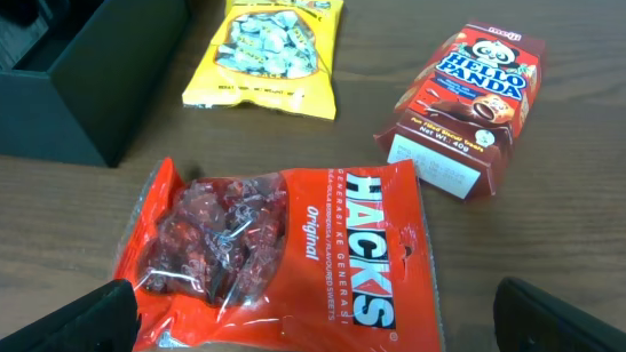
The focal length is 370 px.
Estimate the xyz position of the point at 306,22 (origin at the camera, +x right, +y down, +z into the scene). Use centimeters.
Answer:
(-0.6, -12.8, 30.5)

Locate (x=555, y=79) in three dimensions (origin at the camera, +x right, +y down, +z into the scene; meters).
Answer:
(0.205, -0.082, 0.312)

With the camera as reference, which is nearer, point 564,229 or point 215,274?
point 215,274

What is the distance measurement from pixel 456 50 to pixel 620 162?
0.142 metres

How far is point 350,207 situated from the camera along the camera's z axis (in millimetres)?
208

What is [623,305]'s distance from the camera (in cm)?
20.6

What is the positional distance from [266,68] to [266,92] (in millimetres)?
21

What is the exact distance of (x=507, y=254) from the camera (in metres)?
0.221

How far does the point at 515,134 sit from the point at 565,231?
68mm

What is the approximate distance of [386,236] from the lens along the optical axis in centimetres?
20.1

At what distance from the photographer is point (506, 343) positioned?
0.089m

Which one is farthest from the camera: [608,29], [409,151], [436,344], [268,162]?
[608,29]

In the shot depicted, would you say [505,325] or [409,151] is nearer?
[505,325]

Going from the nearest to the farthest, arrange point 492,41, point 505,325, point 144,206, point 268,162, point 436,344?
point 505,325, point 436,344, point 144,206, point 268,162, point 492,41

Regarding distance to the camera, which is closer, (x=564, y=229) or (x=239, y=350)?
(x=239, y=350)

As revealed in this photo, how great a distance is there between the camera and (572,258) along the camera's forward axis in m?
0.221

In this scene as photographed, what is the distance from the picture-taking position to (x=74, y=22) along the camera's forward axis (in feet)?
1.089

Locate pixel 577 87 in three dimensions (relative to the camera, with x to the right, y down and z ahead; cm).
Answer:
(22.0, -7.4, 30.7)

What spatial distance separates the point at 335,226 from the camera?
197 mm

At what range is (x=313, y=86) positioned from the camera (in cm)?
27.0

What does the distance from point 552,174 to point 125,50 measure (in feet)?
0.986

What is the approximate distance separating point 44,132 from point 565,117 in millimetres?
364

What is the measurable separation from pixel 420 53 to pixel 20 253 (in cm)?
32.5
